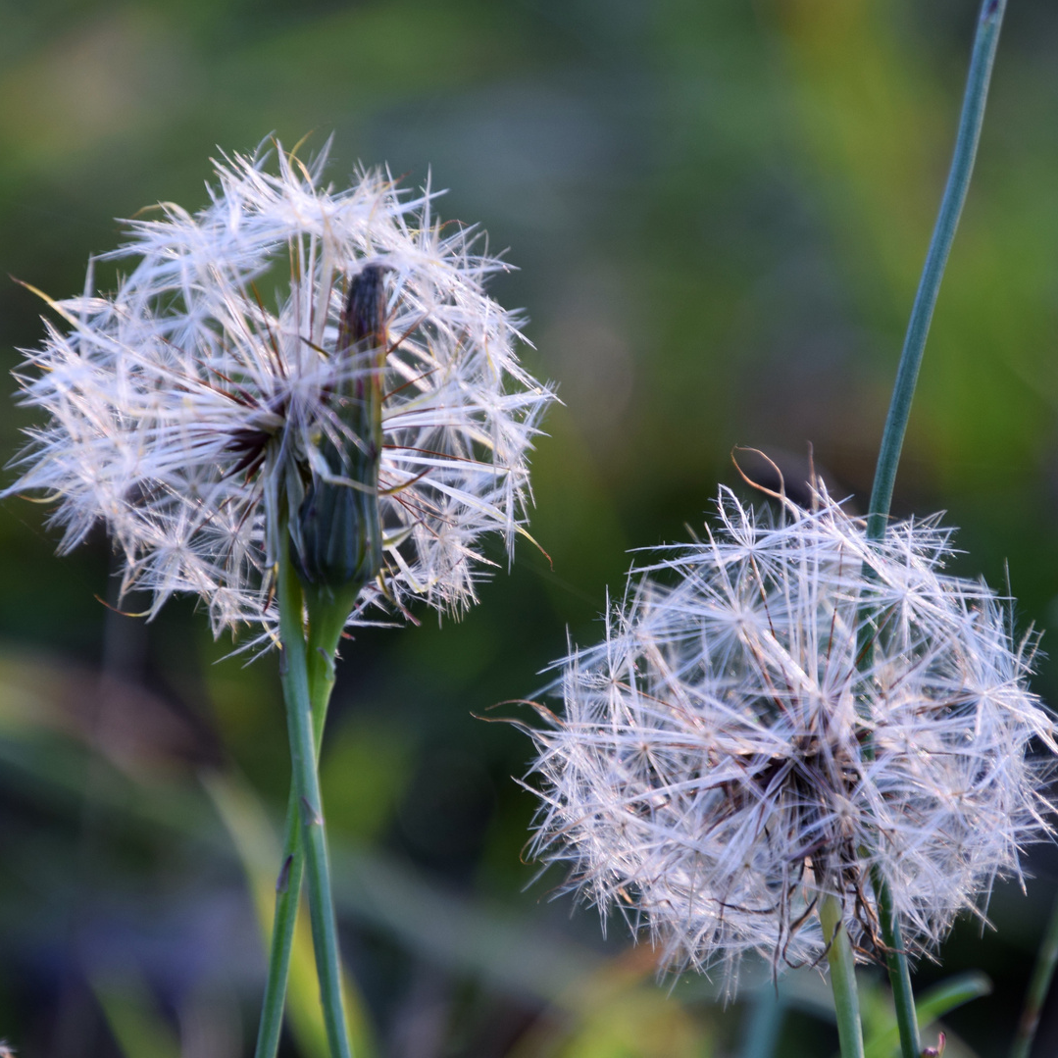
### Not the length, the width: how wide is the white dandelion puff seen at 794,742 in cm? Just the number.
3.8

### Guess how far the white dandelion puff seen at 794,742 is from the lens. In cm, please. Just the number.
13.4

